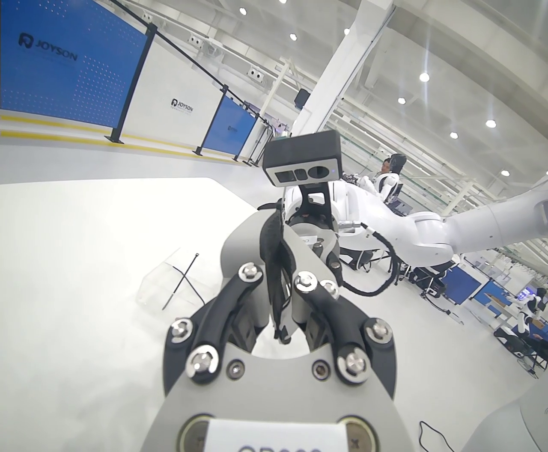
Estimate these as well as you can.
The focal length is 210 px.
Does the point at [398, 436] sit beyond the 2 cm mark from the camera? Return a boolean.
true

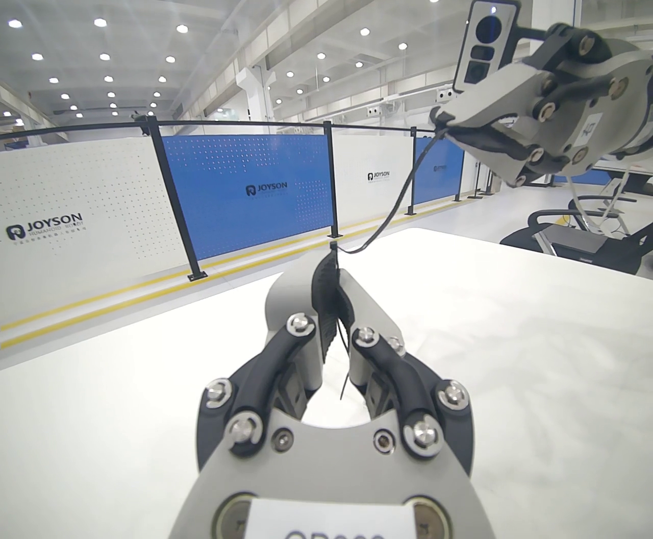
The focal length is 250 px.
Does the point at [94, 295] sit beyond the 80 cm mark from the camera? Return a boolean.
true

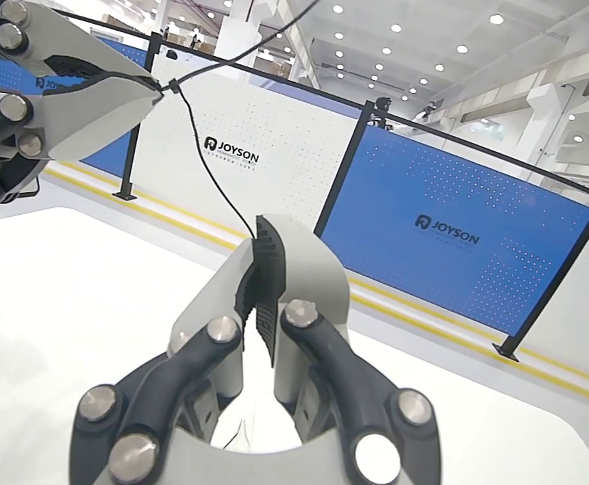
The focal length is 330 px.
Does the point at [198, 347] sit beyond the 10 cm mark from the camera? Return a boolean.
false

